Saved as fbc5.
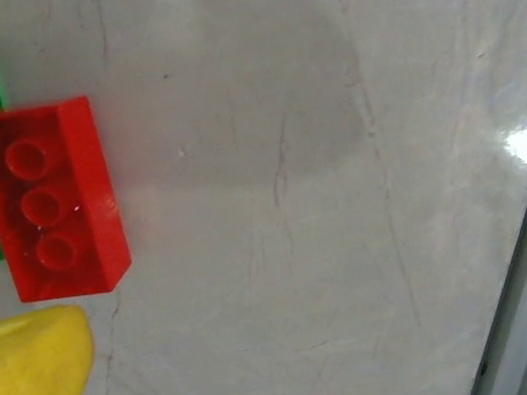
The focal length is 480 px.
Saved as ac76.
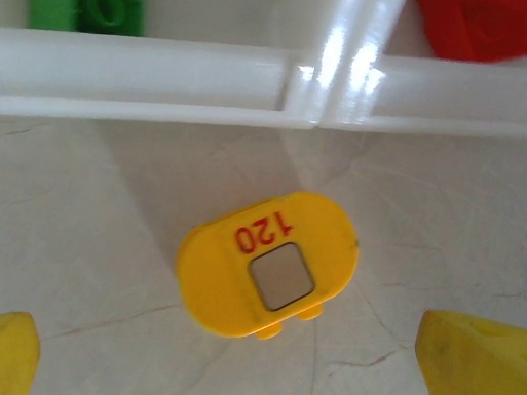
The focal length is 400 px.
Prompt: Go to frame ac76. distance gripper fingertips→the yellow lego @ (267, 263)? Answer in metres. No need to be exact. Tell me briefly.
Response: About 0.04 m.

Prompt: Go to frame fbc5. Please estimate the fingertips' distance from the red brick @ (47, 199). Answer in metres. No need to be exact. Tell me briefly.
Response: 0.11 m in a straight line.

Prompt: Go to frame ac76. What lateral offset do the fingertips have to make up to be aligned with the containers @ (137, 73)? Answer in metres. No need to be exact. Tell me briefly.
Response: 0.03 m left, approximately.

